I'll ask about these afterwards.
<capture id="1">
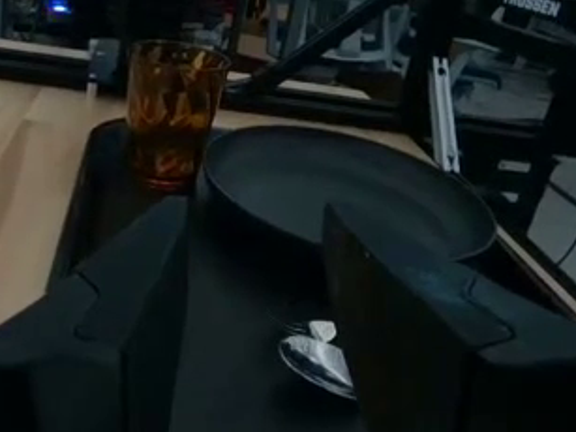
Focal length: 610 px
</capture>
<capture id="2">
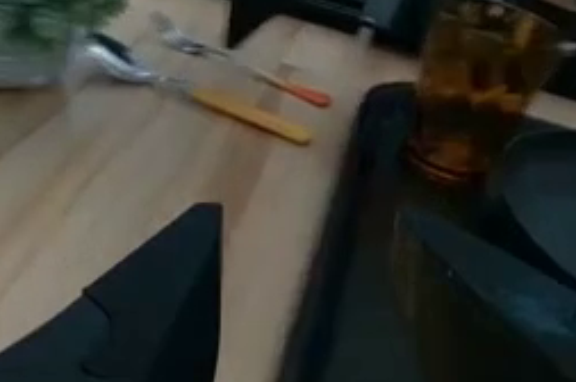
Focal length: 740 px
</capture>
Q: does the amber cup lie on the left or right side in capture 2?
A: right
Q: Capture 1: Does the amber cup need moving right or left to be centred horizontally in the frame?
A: right
